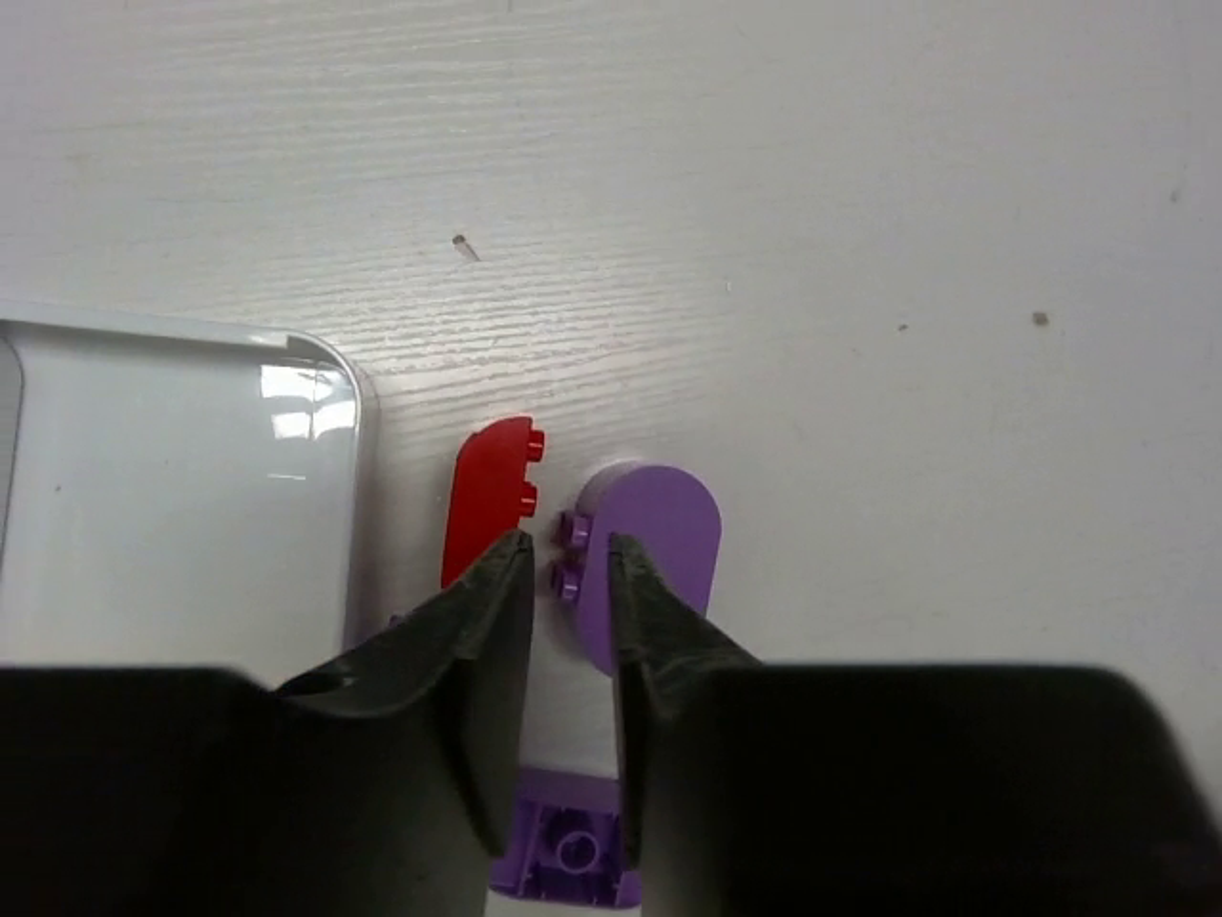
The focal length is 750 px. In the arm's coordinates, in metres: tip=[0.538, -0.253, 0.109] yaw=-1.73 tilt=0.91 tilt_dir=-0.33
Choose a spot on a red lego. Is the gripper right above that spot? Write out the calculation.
Red lego: pixel (493, 495)
Spot straight below the gripper: (531, 526)
Offset right in the picture ≈ -0.011 m
Offset up in the picture ≈ 0.009 m
Picture right, in the arm's axes = (cos(yaw), sin(yaw)) = (cos(-1.73), sin(-1.73)) = (-0.159, -0.987)
Picture up, in the arm's axes = (-sin(yaw), cos(yaw)) = (0.987, -0.159)
Move = offset right × picture right + offset up × picture up = -0.011 × (-0.159, -0.987) + 0.009 × (0.987, -0.159) = (0.011, 0.009) m
New position = tip + move = (0.538, -0.253) + (0.011, 0.009) = (0.549, -0.244) m
Distance to move = √(0.011² + 0.009²) = 0.014 m
Lined up (within 0.02 m)? 0.014 < 0.02, so yes
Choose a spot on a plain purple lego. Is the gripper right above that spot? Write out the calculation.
Plain purple lego: pixel (655, 505)
Spot straight below the gripper: (531, 526)
Offset right in the picture ≈ 0.034 m
Offset up in the picture ≈ 0.007 m
Picture right, in the arm's axes = (cos(yaw), sin(yaw)) = (cos(-1.73), sin(-1.73)) = (-0.159, -0.987)
Picture up, in the arm's axes = (-sin(yaw), cos(yaw)) = (0.987, -0.159)
Move = offset right × picture right + offset up × picture up = 0.034 × (-0.159, -0.987) + 0.007 × (0.987, -0.159) = (0.002, -0.035) m
New position = tip + move = (0.538, -0.253) + (0.002, -0.035) = (0.540, -0.288) m
Distance to move = √(0.002² + (-0.035)²) = 0.035 m
Lined up (within 0.02 m)? 0.035 ≥ 0.02, so no
